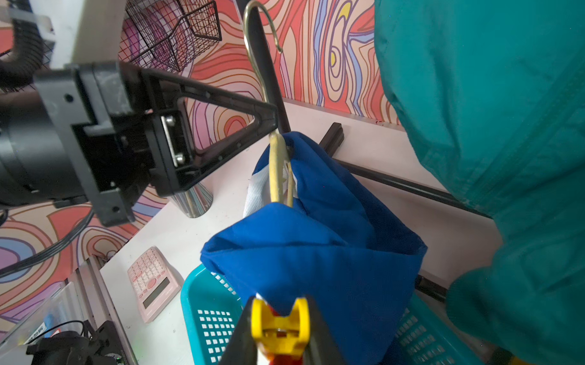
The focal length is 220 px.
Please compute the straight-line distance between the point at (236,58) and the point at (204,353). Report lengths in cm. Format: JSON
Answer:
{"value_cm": 70.1}
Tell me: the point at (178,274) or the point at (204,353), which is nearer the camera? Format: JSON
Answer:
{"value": "point at (204,353)"}
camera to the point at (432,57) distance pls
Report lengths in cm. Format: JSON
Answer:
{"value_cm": 18.8}
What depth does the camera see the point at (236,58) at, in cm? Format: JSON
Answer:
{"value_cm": 67.0}
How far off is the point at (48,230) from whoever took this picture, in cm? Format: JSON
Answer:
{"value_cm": 45.5}
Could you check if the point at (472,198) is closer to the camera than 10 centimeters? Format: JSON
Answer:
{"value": false}
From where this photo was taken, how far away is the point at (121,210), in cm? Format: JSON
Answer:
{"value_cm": 10.7}
